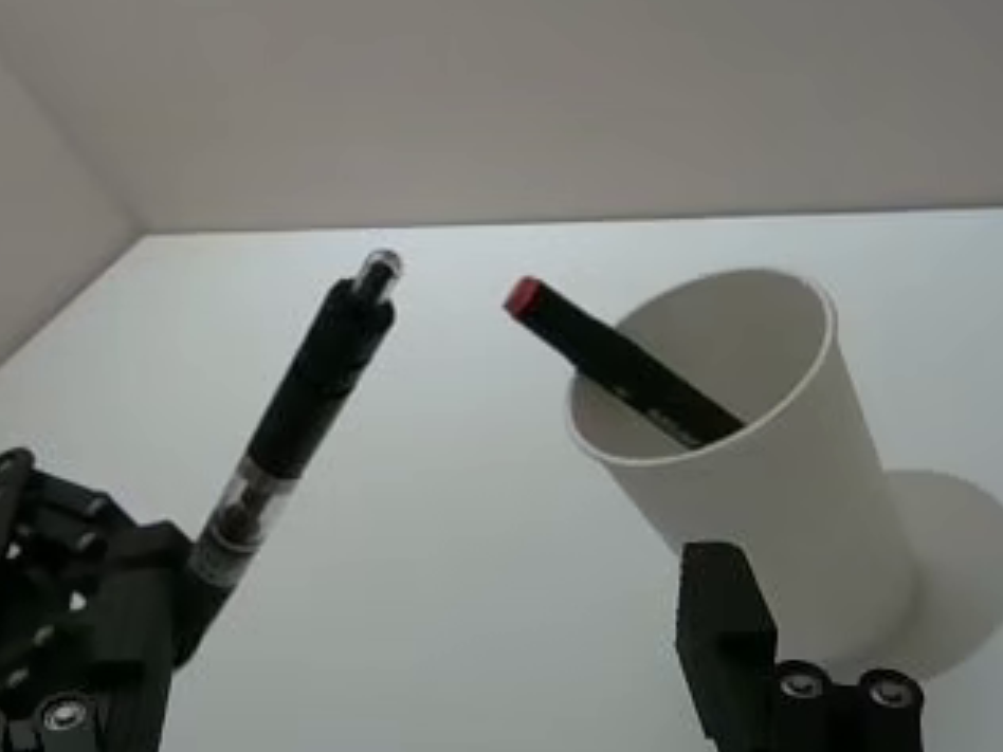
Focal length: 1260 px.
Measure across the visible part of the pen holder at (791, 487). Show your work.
True size ≈ 13.3 cm
Edge pixels: (643, 305), (914, 603)
Size in the image = √((914 − 643)² + (603 − 305)²) = 403 px
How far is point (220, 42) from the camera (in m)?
0.841
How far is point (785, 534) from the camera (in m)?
0.361
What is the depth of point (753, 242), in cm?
62.5
